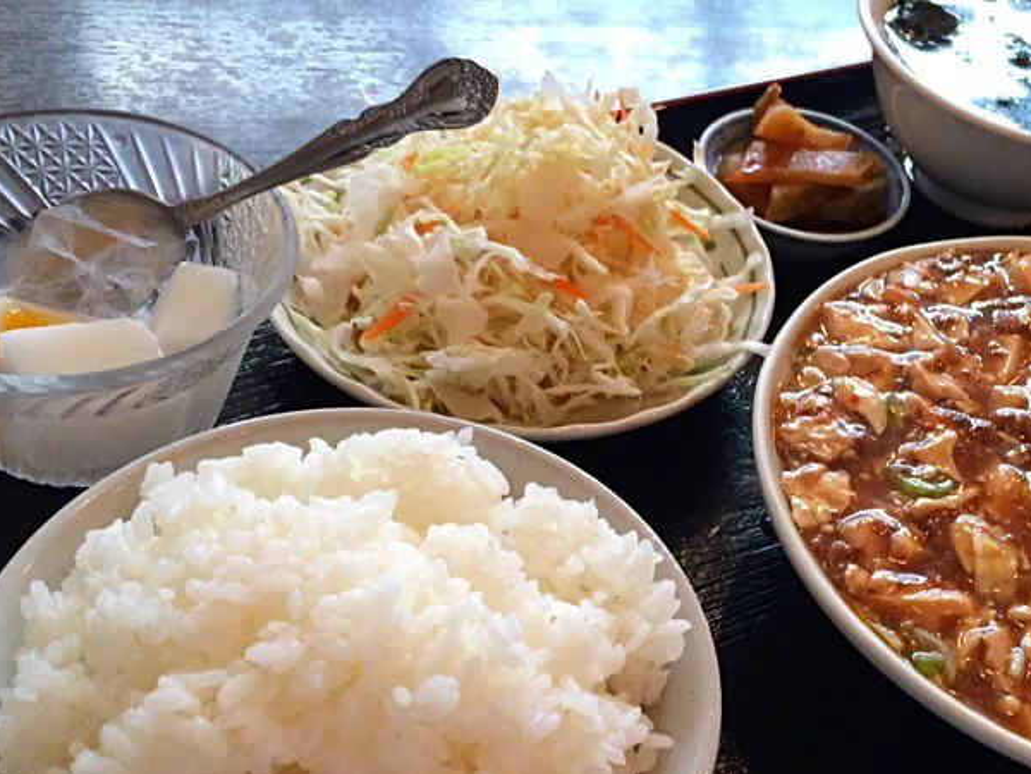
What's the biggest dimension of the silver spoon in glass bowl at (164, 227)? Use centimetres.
14.4
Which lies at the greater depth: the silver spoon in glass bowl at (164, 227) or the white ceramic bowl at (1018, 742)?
silver spoon in glass bowl
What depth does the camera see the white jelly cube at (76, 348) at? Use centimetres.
32.8
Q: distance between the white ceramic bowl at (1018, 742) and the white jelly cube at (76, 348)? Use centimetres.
23.8
